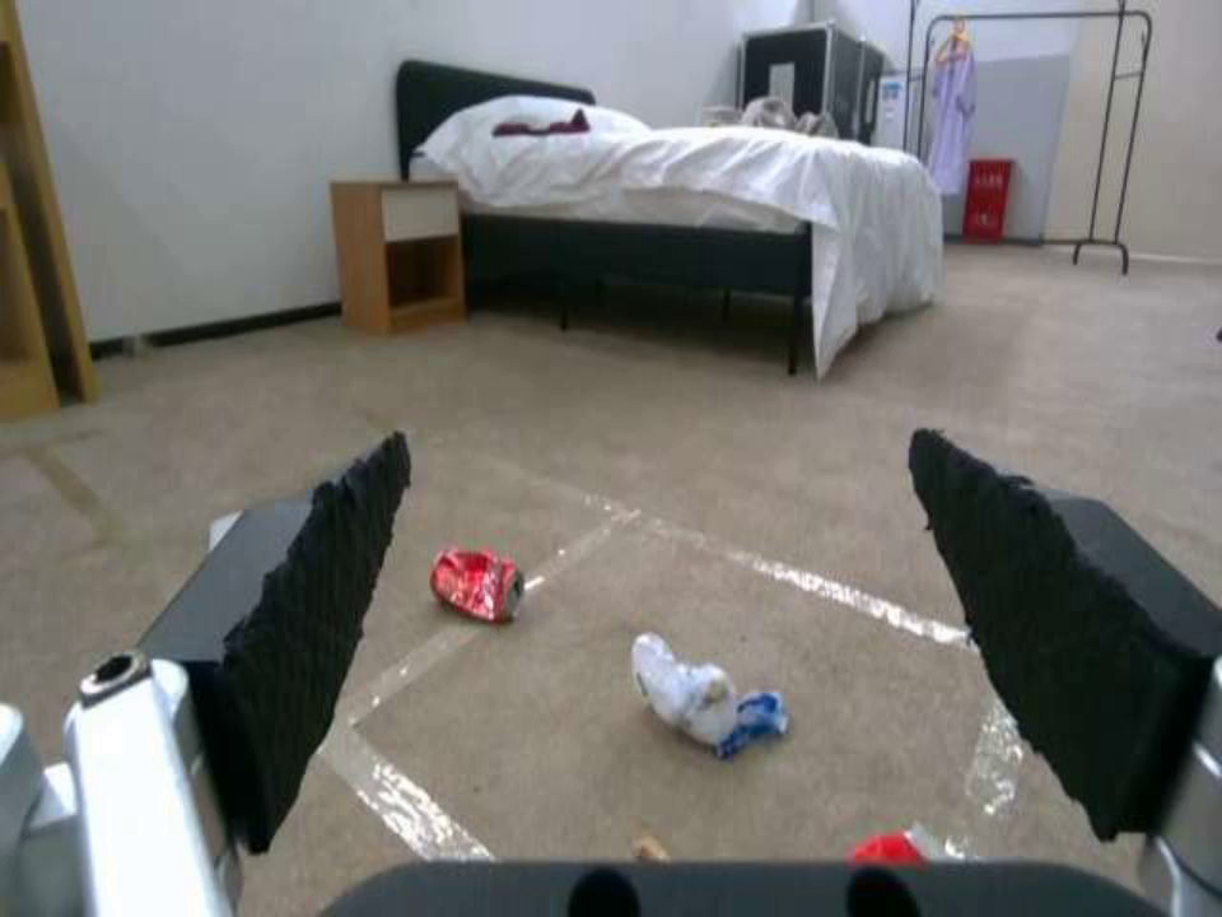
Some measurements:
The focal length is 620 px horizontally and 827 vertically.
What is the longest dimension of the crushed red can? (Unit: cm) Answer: approx. 13.9 cm
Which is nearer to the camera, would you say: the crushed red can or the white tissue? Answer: the white tissue
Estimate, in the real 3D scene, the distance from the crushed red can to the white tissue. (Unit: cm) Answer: approx. 37.4 cm
